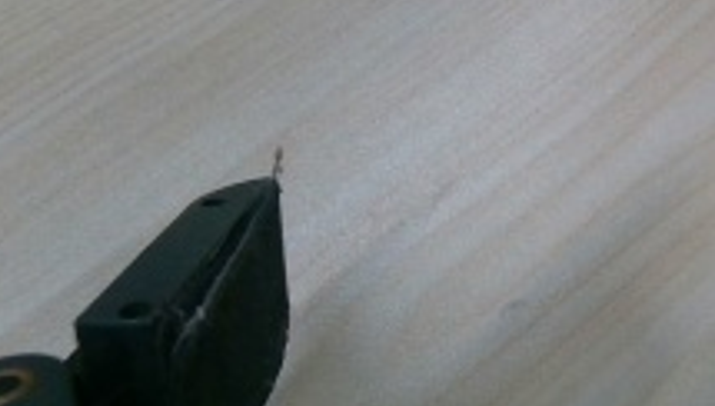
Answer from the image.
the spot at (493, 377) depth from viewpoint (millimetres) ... 113
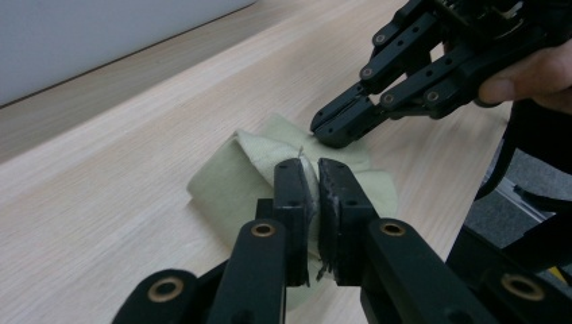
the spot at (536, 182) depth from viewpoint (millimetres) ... 1049
